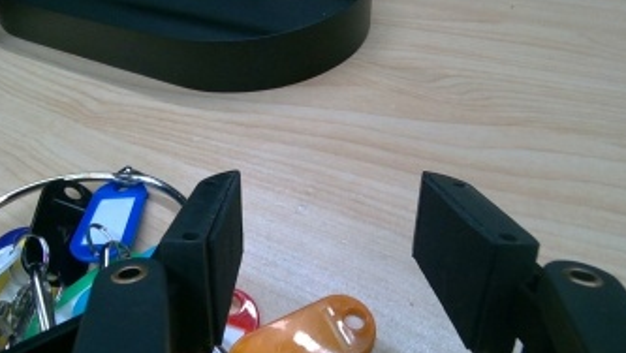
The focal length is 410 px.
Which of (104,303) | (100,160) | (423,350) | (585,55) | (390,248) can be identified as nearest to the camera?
(104,303)

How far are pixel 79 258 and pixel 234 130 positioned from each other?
0.295 ft

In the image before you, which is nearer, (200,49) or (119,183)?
(119,183)

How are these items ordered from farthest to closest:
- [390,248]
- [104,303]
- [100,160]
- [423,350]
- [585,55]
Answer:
1. [585,55]
2. [100,160]
3. [390,248]
4. [423,350]
5. [104,303]

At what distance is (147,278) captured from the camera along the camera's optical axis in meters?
0.066

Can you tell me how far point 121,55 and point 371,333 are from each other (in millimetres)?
202

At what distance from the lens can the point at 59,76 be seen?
237 mm

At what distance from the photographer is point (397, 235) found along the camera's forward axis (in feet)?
0.500

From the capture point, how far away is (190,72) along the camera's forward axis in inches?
8.39

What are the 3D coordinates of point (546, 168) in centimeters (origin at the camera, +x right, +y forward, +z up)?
(9.7, 17.3, 0.3)

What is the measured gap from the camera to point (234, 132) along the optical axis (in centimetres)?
19.6

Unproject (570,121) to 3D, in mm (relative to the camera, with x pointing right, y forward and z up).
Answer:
(119, 193, 25)

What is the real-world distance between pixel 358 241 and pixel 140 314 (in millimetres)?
102

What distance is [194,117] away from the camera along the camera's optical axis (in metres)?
0.205

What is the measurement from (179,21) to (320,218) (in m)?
0.193

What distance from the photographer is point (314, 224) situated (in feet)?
0.516

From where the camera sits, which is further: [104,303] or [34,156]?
[34,156]

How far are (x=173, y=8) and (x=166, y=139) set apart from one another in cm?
14.4

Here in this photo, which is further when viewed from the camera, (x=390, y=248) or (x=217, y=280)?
(x=390, y=248)

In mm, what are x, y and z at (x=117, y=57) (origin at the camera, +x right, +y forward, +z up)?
(-113, 233, 69)

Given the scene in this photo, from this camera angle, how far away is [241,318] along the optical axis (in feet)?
0.419

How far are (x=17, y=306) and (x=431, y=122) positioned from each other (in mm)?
178

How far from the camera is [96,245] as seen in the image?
0.138 meters
